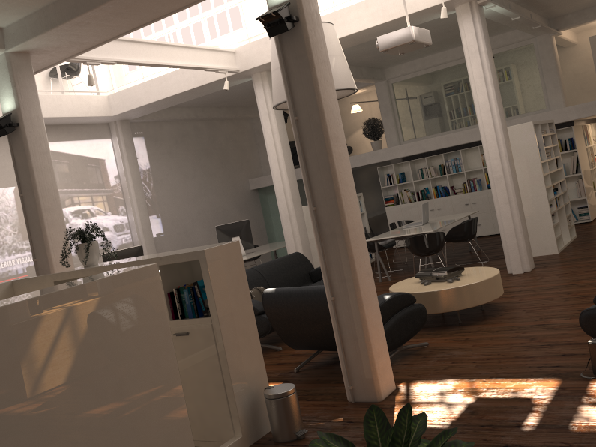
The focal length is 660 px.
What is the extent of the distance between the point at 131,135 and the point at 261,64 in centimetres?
532

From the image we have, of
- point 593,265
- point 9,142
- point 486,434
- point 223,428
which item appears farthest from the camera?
point 593,265

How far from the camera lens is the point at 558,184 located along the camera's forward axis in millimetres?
14537

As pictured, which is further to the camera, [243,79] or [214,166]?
[214,166]

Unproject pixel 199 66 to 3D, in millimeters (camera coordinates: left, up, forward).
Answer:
(1918, 3067, 12868)

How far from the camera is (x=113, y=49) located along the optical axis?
11.1m

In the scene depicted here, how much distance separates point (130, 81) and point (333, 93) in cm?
1152

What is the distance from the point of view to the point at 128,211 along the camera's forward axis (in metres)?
17.3

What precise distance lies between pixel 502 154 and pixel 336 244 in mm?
6380

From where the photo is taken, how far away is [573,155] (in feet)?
55.5

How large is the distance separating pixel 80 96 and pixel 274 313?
9500 millimetres

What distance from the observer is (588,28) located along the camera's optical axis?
790 inches

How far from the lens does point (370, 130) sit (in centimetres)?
2094

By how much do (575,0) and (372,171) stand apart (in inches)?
421

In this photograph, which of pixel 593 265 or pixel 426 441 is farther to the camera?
pixel 593 265

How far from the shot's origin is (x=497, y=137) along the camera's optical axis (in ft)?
39.6

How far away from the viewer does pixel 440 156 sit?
19.2m

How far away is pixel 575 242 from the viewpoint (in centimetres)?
1437

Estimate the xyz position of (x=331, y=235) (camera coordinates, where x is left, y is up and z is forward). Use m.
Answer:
(-0.35, -0.13, 6.83)

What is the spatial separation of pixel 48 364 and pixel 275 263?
7.60 metres

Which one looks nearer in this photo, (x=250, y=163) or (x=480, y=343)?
(x=480, y=343)

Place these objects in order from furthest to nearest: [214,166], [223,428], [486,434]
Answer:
[214,166] > [223,428] > [486,434]

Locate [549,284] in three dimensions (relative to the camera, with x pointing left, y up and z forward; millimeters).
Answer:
(-4035, -976, 10733)
